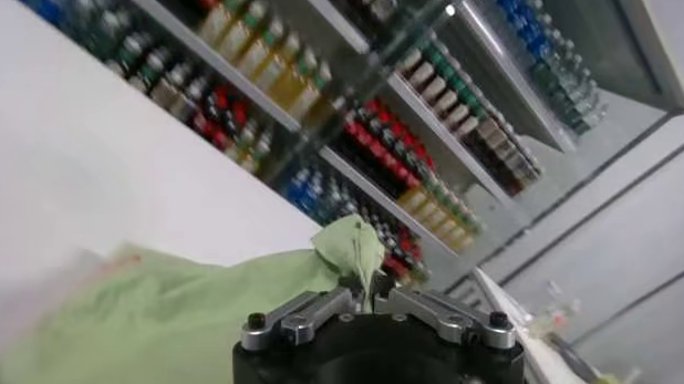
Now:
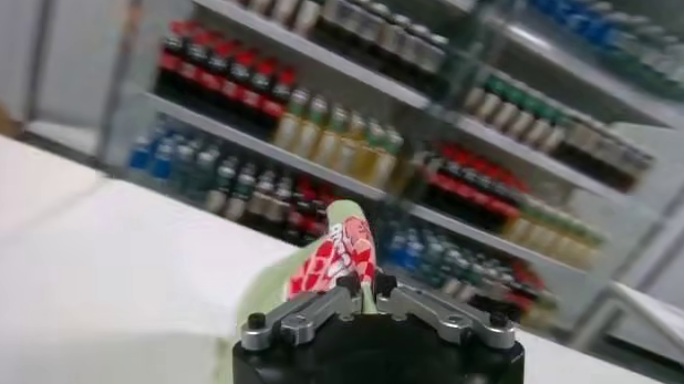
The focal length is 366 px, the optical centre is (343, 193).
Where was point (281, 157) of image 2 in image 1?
[202, 52]
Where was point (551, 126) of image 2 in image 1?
[471, 115]
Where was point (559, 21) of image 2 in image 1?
[508, 17]
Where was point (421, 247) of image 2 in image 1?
[321, 191]
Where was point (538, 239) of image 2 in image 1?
[429, 216]
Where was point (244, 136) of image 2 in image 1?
[163, 11]
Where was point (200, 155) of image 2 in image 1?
[105, 15]
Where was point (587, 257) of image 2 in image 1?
[463, 242]
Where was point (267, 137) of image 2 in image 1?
[192, 24]
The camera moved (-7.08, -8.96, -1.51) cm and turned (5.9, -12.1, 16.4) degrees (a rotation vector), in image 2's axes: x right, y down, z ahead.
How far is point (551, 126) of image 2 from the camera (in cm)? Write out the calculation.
In image 1: (471, 115)
Lens distortion: small
With the camera's turn undone = (471, 115) rotated by (-5.9, 12.1, -16.4) degrees = (536, 101)
Shift in y = 101 - 126 = -25 px
Pixels from centre = 101 - 193 = -92 px
Depth = (focal length × move down - pixels from centre × move ahead) / shift = (366 × (-8.96) - (-92) × (-1.51)) / (-25) = (-3279.36 - 138.92) / (-25) = -3418.28 / (-25) = 136.7 cm
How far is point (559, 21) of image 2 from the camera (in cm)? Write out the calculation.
In image 1: (508, 17)
Lens distortion: small
With the camera's turn undone = (508, 17) rotated by (-5.9, 12.1, -16.4) degrees = (541, -7)
Shift in y = -7 - 21 = -28 px
Pixels from centre = -7 - 193 = -200 px
Depth = (focal length × move down - pixels from centre × move ahead) / shift = (366 × (-8.96) - (-200) × (-1.51)) / (-28) = (-3279.36 - 302) / (-28) = -3581.36 / (-28) = 127.9 cm
